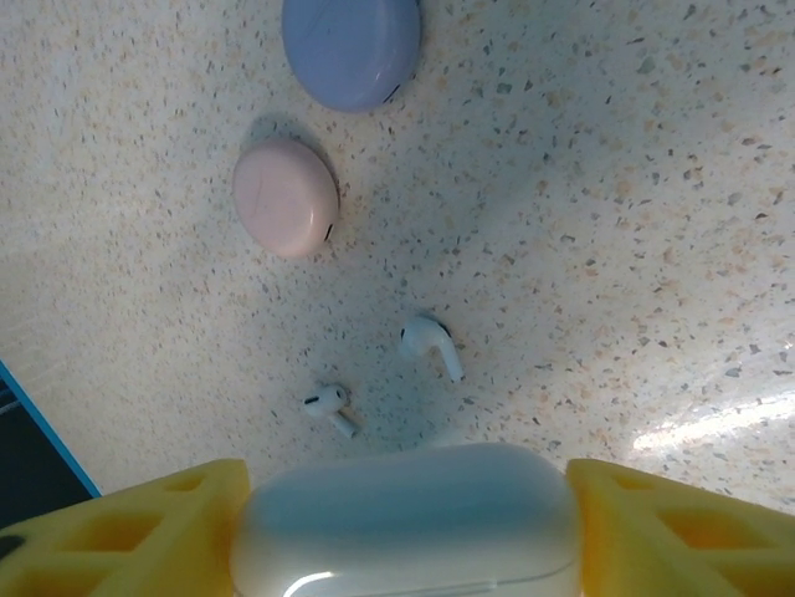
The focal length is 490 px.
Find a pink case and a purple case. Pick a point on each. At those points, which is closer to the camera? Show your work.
Pink case: pixel (286, 197), depth ≈ 19.1 cm
Purple case: pixel (350, 44), depth ≈ 15.1 cm
Comparison: 15.1 < 19.1
Closer: purple case
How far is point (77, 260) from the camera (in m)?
0.349
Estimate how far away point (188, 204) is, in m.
0.257
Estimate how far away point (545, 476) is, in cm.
7.7
